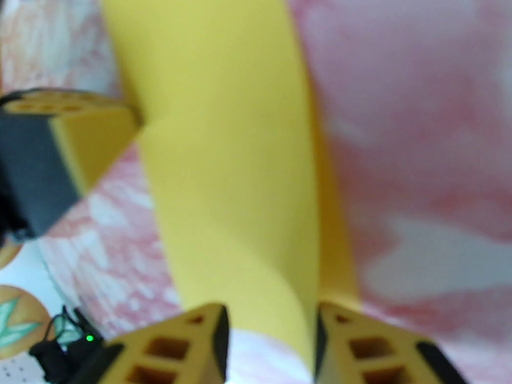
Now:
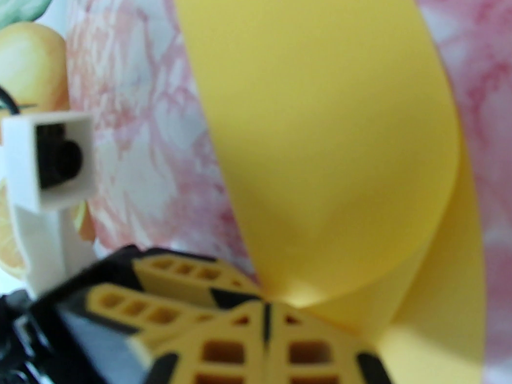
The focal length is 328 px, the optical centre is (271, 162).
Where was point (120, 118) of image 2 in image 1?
hidden
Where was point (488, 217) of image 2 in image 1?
[320, 112]
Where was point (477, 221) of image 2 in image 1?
[311, 117]
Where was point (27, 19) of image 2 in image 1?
out of view
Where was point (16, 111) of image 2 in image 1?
out of view
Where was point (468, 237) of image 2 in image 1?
[306, 133]
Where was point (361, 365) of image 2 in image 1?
on the gripper
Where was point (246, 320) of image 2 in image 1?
on the gripper
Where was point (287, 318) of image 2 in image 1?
on the gripper
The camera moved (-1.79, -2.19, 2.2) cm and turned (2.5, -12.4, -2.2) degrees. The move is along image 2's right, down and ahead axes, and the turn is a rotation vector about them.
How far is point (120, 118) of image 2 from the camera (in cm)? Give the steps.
In image 1: hidden, so can't triangulate
Depth ≈ 25.4 cm
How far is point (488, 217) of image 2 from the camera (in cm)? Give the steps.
In image 1: (320, 112)
Lens distortion: too large to triangulate
Depth ≈ 6.2 cm
